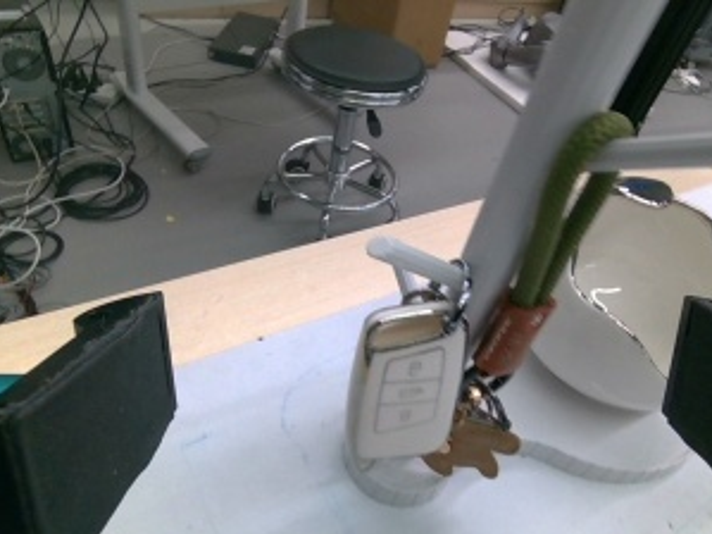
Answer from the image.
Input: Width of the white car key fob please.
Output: 4 centimetres
